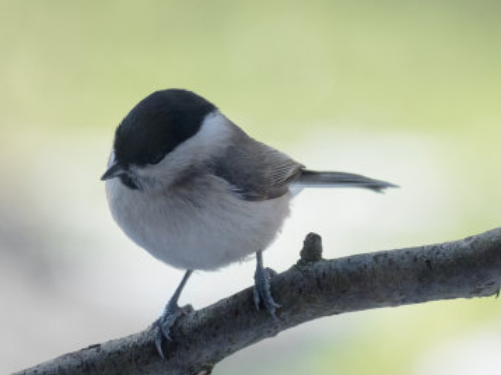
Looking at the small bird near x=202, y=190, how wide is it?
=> roughly 55 mm
